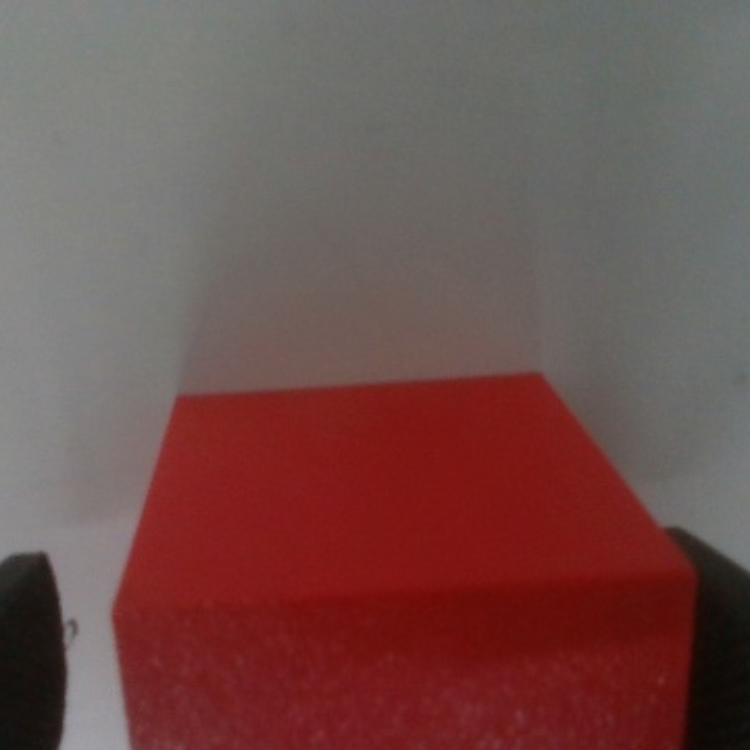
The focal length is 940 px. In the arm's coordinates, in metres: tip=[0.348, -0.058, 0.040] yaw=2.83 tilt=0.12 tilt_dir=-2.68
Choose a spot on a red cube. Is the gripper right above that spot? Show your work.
Red cube: pixel (401, 553)
Going straight down, the gripper lands at: (355, 621)
Offset right in the picture ≈ 0.003 m
Offset up in the picture ≈ 0.019 m
Picture right, in the arm's axes = (cos(yaw), sin(yaw)) = (cos(2.83), sin(2.83)) = (-0.952, 0.307)
Picture up, in the arm's axes = (-sin(yaw), cos(yaw)) = (-0.307, -0.952)
Move = offset right × picture right + offset up × picture up = 0.003 × (-0.952, 0.307) + 0.019 × (-0.307, -0.952) = (-0.009, -0.017) m
Target = tip + move = (0.348, -0.058) + (-0.009, -0.017) = (0.339, -0.075) m
Distance to move = √((-0.009)² + (-0.017)²) = 0.019 m
Lined up (within 0.02 m)? 0.019 < 0.02, so yes
